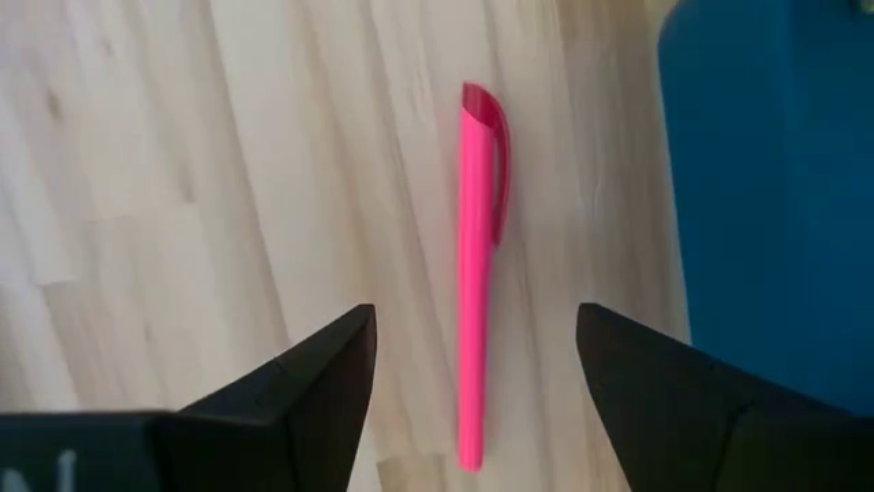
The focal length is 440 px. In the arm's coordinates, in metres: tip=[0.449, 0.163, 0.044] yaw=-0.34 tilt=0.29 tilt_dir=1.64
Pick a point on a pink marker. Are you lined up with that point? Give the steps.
Pink marker: at (478, 275)
Spot straight below the gripper: (485, 294)
Offset right in the image ≈ -0.002 m
Offset up in the image ≈ 0.007 m
Image right, in the arm's axes = (cos(yaw), sin(yaw)) = (cos(-0.34), sin(-0.34)) = (0.943, -0.333)
Image up, in the arm's axes = (-sin(yaw), cos(yaw)) = (0.333, 0.943)
Move = offset right × image right + offset up × image up = -0.002 × (0.943, -0.333) + 0.007 × (0.333, 0.943) = (0.000, 0.007) m
Goal = tip + move = (0.449, 0.163) + (0.000, 0.007) = (0.449, 0.170) m
Distance to move = √(0.000² + 0.007²) = 0.007 m
Lined up (within 0.02 m)? 0.007 < 0.02, so yes
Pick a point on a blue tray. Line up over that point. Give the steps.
Blue tray: at (779, 179)
Spot straight below the gripper: (485, 294)
Offset right in the image ≈ 0.099 m
Offset up in the image ≈ 0.039 m
Image right, in the arm's axes = (cos(yaw), sin(yaw)) = (cos(-0.34), sin(-0.34)) = (0.943, -0.333)
Image up, in the arm's axes = (-sin(yaw), cos(yaw)) = (0.333, 0.943)
Move = offset right × image right + offset up × image up = 0.099 × (0.943, -0.333) + 0.039 × (0.333, 0.943) = (0.106, 0.004) m
Goal = tip + move = (0.449, 0.163) + (0.106, 0.004) = (0.555, 0.167) m
Distance to move = √(0.106² + 0.004²) = 0.106 m
Lined up before moving (within 0.02 m)? 0.106 ≥ 0.02, so no
